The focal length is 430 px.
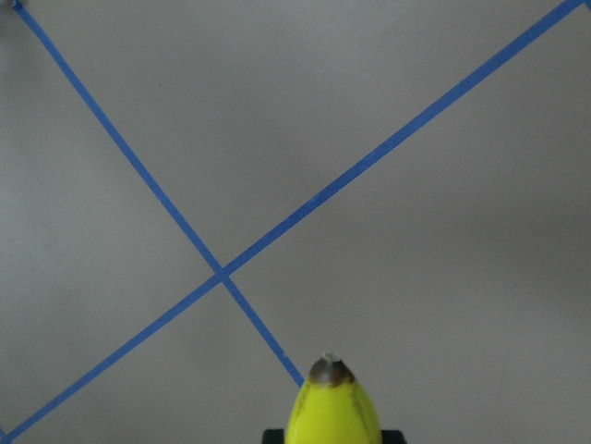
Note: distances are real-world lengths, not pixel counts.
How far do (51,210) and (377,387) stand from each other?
39.8cm

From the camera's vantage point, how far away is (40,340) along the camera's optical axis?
51.0cm

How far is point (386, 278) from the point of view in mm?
392

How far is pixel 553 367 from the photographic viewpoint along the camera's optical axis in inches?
14.40

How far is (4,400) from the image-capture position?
21.28 inches

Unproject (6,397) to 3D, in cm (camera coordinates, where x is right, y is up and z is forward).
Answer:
(-36.9, -22.5, 53.9)

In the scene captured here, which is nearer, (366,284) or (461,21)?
(461,21)

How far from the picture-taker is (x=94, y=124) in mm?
447

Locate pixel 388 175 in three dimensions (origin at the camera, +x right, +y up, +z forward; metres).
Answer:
(0.082, 0.040, 0.379)

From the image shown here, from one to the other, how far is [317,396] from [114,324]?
0.415m

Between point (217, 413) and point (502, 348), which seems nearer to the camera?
point (502, 348)

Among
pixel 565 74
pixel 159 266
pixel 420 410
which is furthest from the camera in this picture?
pixel 159 266

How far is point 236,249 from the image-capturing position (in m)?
0.427

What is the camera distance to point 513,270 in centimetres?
36.3

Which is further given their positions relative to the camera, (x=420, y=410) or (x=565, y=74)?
(x=420, y=410)

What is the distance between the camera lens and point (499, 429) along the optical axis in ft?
1.263

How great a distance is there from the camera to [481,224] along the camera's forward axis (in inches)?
14.36

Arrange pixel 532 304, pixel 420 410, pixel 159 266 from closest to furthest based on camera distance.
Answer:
1. pixel 532 304
2. pixel 420 410
3. pixel 159 266

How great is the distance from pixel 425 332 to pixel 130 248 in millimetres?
312

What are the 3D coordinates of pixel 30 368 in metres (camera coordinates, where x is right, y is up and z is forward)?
(-0.326, -0.182, 0.521)

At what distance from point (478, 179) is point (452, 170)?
0.022 meters

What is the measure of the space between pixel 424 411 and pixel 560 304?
0.155 m

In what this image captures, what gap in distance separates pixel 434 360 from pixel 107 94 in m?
0.415
